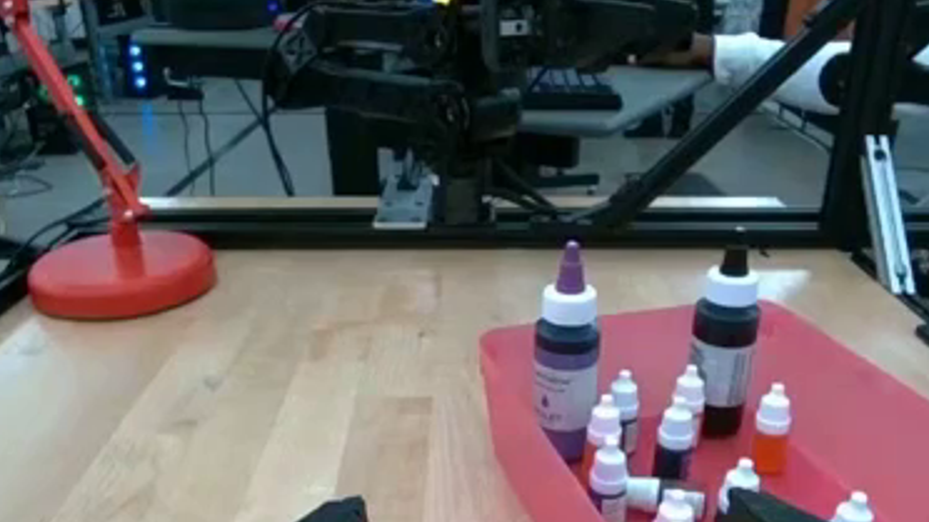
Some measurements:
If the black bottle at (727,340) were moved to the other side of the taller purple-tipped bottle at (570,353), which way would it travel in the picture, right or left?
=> Left
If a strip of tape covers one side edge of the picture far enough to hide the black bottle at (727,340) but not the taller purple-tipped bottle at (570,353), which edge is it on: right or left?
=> Right
